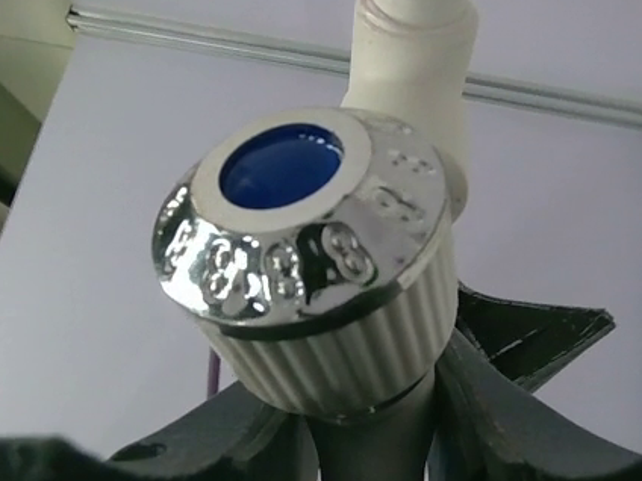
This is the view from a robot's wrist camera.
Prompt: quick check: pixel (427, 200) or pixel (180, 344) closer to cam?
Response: Between pixel (427, 200) and pixel (180, 344), the one closer to the camera is pixel (427, 200).

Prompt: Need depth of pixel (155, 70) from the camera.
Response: Pixel (155, 70) has a depth from the camera of 895 millimetres.

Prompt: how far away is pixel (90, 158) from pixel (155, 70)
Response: Pixel (90, 158) lies at a distance from pixel (155, 70) of about 160 millimetres.

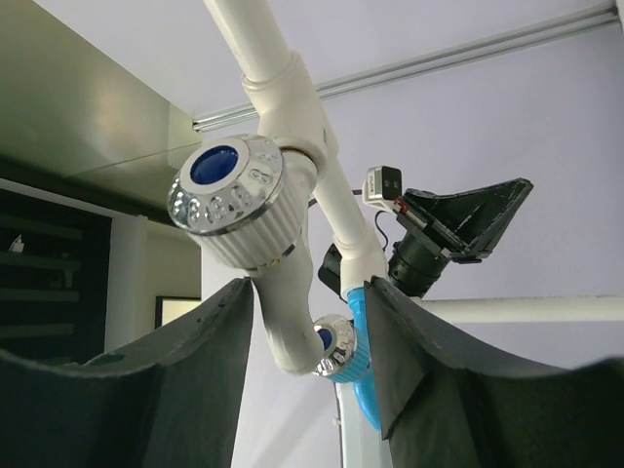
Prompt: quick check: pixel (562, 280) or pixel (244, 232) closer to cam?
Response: Between pixel (562, 280) and pixel (244, 232), the one closer to the camera is pixel (244, 232).

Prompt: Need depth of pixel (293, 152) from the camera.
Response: Pixel (293, 152) has a depth from the camera of 180 millimetres.

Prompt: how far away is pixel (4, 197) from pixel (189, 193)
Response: Pixel (4, 197) lies at a distance from pixel (189, 193) of about 1735 millimetres.

